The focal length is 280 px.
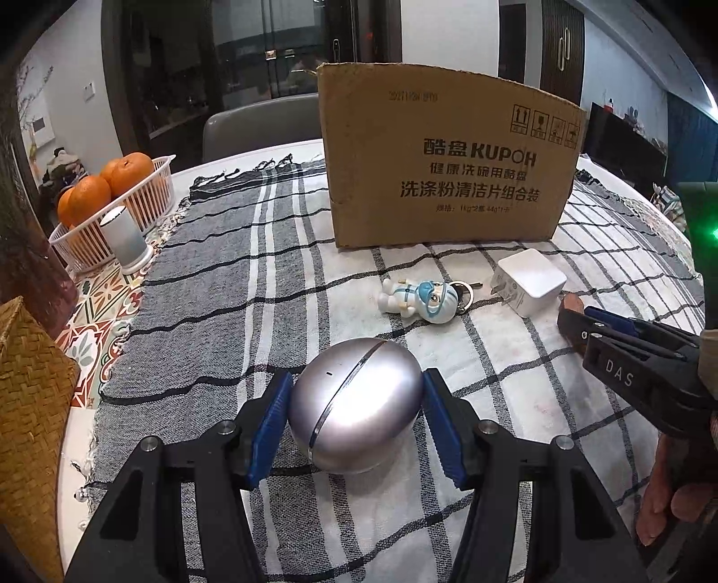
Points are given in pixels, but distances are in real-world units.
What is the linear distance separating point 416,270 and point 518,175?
12.4 cm

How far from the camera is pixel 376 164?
17.6 centimetres

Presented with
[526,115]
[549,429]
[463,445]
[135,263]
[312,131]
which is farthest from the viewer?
[312,131]

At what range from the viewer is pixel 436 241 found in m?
0.23

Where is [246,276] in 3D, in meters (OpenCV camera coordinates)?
(-0.093, -0.025, 0.220)

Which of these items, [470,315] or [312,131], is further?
[312,131]

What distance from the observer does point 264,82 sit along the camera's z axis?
1763mm

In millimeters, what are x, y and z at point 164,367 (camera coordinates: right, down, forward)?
(-136, 44, 159)

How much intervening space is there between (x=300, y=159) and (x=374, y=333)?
1.293 ft

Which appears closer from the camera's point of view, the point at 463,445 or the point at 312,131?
the point at 463,445

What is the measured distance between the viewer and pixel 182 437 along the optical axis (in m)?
0.13

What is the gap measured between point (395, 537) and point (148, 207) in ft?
1.45

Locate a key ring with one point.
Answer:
(417,298)

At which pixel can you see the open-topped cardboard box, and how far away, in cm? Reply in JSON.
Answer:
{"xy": [448, 156], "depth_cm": 17.3}

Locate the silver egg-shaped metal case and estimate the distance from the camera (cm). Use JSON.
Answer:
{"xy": [354, 408], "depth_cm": 9.4}

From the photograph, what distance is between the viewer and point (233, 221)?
291mm

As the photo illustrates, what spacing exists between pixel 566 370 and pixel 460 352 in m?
0.08

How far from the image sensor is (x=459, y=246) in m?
0.23

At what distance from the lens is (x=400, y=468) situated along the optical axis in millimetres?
118

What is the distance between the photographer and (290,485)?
0.369 feet
